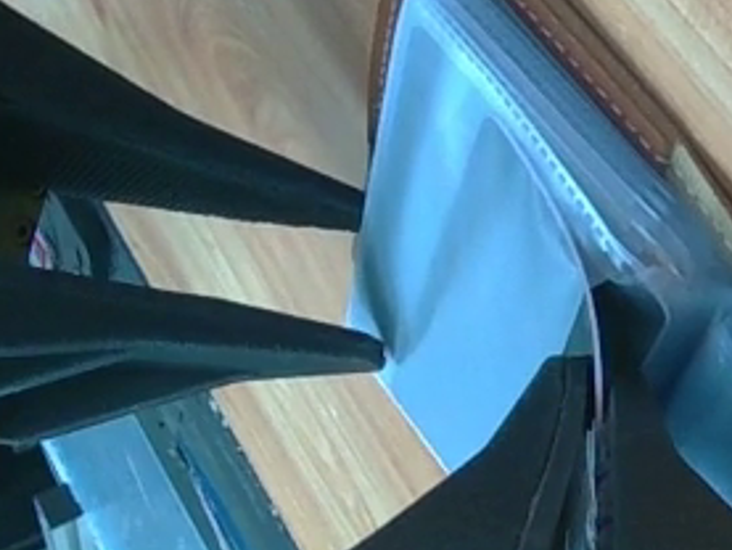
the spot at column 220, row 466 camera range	450 mm
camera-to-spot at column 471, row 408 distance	186 mm
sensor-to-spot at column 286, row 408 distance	347 mm
